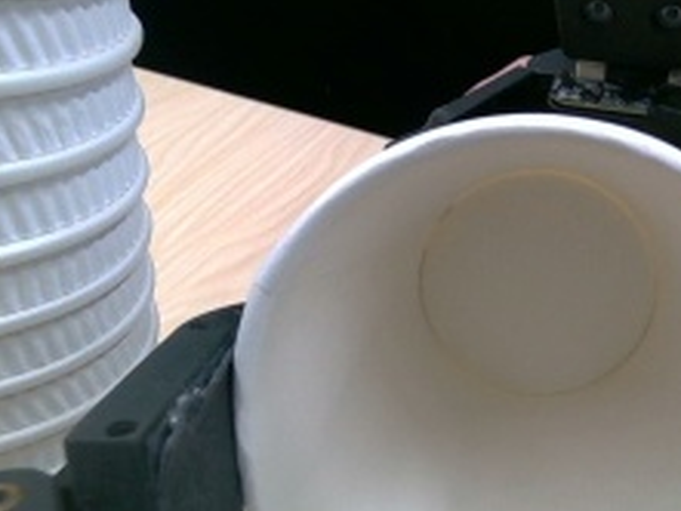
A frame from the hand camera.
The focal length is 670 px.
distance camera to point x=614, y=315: 113 mm
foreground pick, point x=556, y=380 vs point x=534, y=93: point x=556, y=380
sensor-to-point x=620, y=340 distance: 116 mm
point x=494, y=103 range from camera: 201 mm
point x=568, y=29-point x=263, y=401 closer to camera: point x=263, y=401
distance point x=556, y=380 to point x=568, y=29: 107 mm
